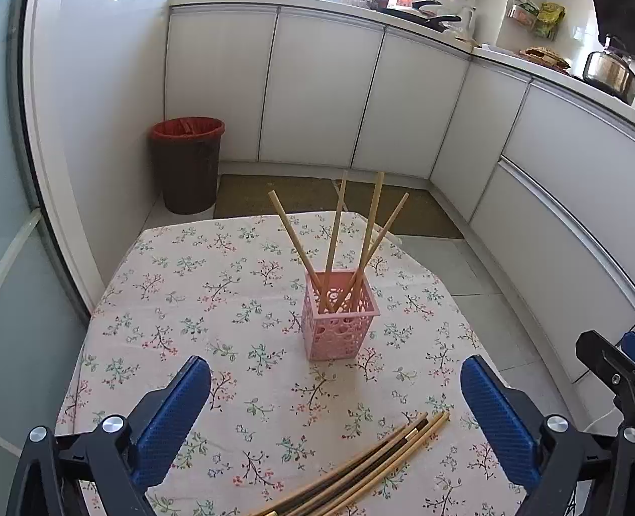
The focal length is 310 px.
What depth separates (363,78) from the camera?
1.06 meters

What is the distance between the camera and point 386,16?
0.88 meters

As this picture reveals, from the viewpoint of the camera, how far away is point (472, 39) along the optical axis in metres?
1.20

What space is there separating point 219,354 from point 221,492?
0.593ft

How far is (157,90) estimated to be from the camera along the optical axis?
2.930ft

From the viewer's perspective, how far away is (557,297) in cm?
69.6

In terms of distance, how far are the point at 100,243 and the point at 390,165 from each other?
1197 mm

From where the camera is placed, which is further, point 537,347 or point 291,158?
point 291,158

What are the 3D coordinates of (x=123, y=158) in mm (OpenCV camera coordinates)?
(-558, -290, 727)

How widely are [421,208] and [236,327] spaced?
3.710 feet

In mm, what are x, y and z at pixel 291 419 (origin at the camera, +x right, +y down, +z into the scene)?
(-33, 190, 329)

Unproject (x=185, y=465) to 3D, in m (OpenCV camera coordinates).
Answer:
(-0.150, 0.223, 0.261)

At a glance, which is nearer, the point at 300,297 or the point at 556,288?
the point at 300,297

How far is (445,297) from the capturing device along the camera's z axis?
53.0 cm

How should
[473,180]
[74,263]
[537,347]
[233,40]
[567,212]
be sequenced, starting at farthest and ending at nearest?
[473,180]
[233,40]
[537,347]
[567,212]
[74,263]

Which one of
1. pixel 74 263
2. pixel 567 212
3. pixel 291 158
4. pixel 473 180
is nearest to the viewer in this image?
pixel 74 263

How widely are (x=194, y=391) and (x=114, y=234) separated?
823mm

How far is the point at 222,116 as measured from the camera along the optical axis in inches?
42.86

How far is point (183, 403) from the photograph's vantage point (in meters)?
0.09

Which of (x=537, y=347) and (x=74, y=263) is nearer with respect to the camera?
(x=74, y=263)

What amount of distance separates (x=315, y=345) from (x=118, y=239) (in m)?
0.70

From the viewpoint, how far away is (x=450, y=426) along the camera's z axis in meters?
0.34

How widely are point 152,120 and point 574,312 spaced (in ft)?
4.85
